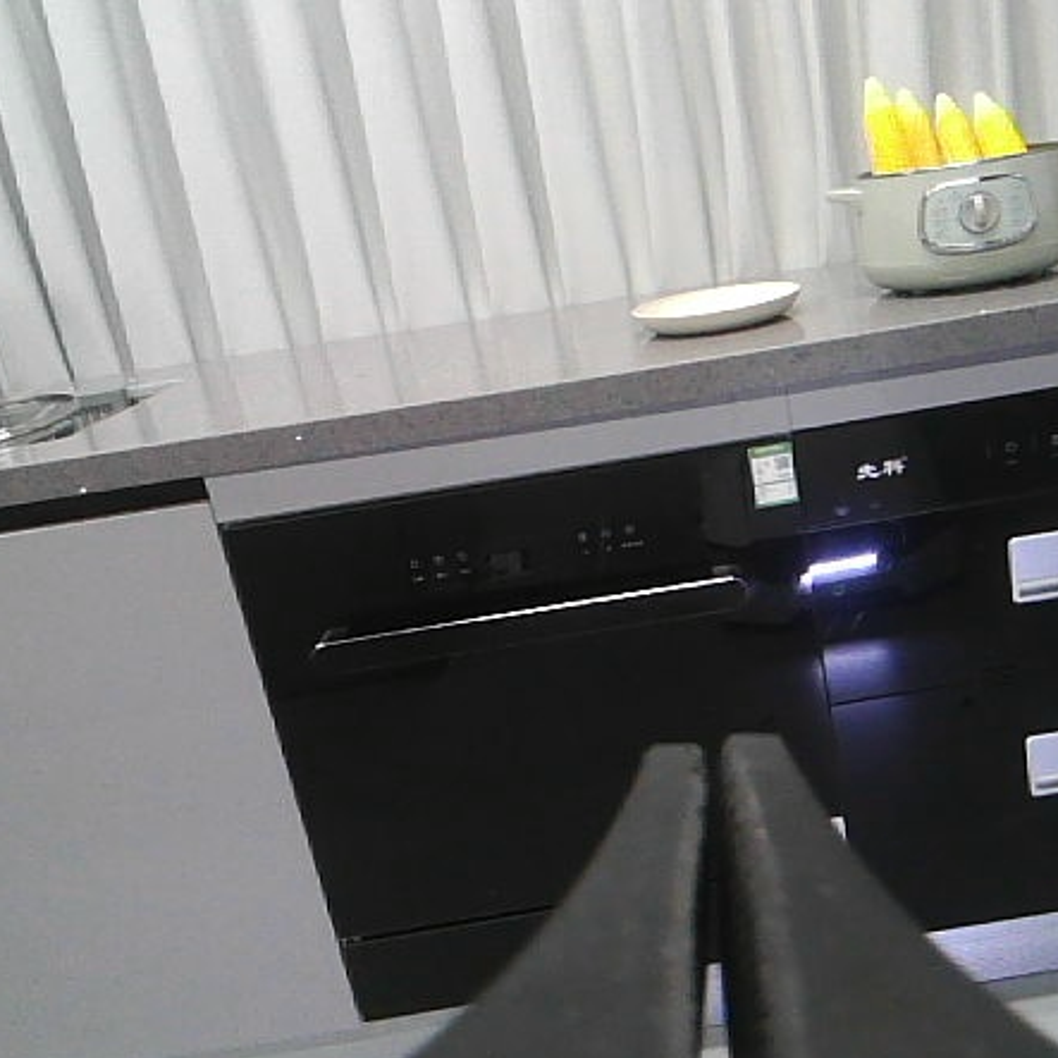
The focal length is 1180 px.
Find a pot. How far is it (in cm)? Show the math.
Pixel: (987, 220)
Edge pixels: (960, 165), (982, 282)
Size in pixels = sqrt((982 - 960)^2 + (282 - 165)^2) = 119 px
True size: about 12.4 cm
Depth = focal length * true size / size in pixels = 1180 * 12.4 / 119 = 123.0 cm
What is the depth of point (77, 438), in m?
1.280
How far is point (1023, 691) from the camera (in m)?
1.300
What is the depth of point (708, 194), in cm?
175.1
